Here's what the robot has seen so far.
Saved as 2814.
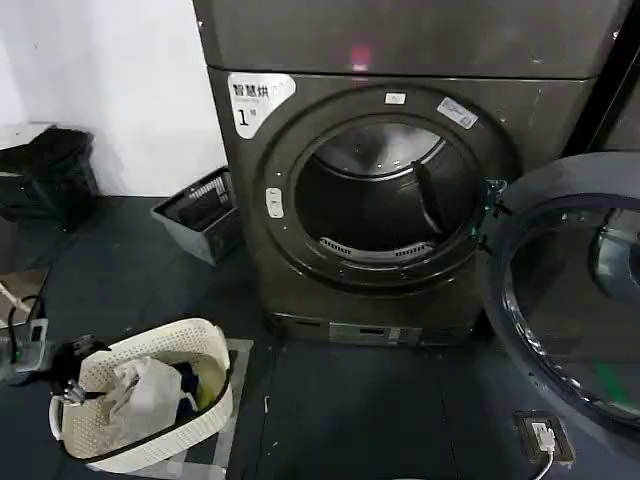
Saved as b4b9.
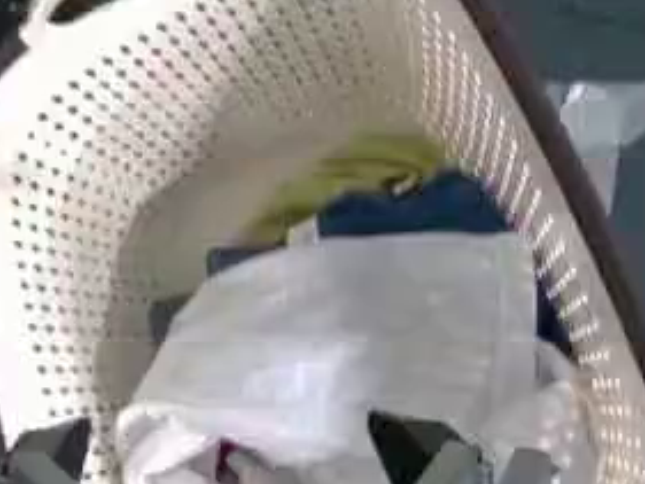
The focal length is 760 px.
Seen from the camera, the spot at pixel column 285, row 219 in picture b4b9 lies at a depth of 0.398 meters.
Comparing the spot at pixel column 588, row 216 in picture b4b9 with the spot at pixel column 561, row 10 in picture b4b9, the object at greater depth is the spot at pixel column 561, row 10 in picture b4b9.
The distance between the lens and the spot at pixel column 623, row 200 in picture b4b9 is 0.373 meters.
